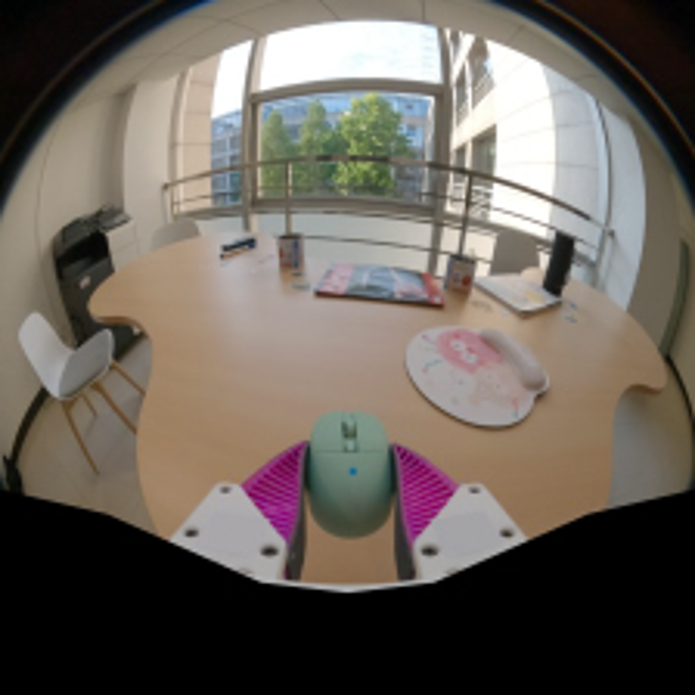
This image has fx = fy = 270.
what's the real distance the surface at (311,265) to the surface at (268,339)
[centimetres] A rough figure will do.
36 cm.
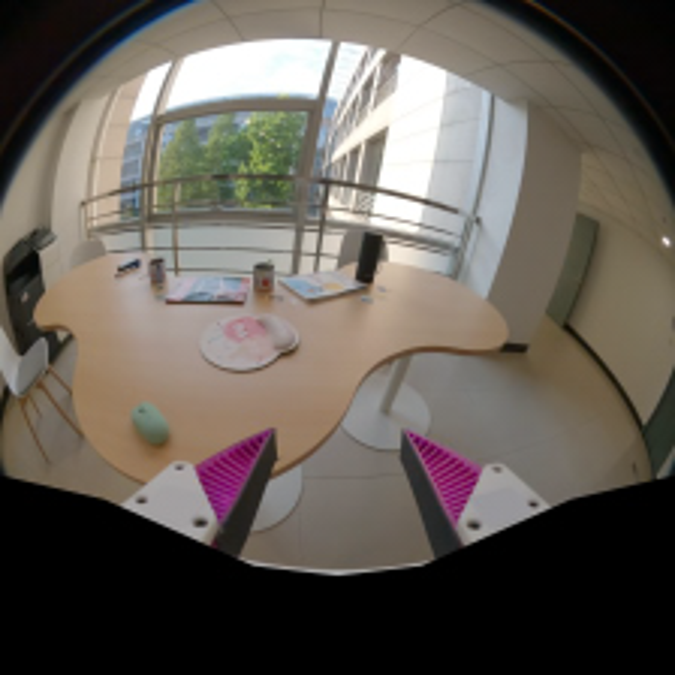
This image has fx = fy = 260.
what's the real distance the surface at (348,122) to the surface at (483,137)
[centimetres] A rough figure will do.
131 cm.
